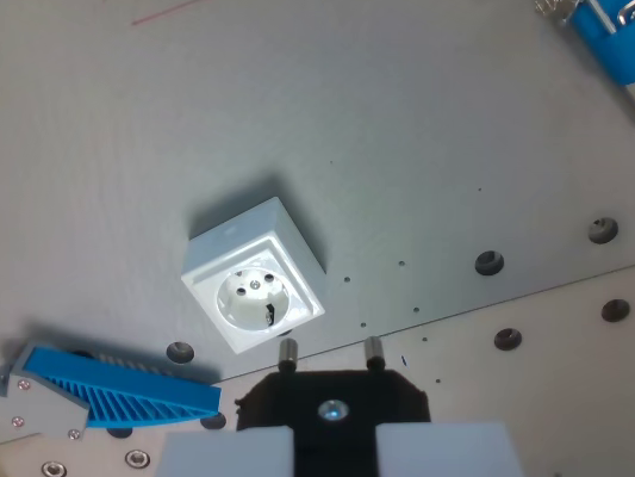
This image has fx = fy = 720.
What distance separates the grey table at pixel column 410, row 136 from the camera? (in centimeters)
Relative to the camera, the grey table at pixel column 410, row 136 sits at a depth of 41.2 centimeters.
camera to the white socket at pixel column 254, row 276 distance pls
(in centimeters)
The distance between the lens and the white socket at pixel column 254, row 276 is 41.5 centimeters.
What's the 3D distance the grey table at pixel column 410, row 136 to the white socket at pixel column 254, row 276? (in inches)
Going straight from the grey table at pixel column 410, row 136 to the white socket at pixel column 254, row 276 covers 4.8 inches.
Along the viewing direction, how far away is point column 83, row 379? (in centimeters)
From where the picture was taken, point column 83, row 379 is about 45.5 centimeters away.
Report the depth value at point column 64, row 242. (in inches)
The depth of point column 64, row 242 is 17.5 inches.
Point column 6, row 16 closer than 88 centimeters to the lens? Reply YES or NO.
YES
